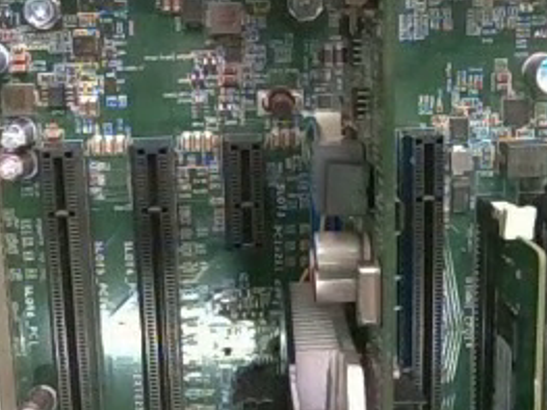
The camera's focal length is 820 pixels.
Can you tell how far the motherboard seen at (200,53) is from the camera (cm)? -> 18.3
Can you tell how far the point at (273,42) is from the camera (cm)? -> 18.4
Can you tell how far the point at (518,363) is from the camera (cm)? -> 18.0
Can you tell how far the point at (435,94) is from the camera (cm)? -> 18.8
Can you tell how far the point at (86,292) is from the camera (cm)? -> 19.3
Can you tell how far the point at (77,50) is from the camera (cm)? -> 18.1
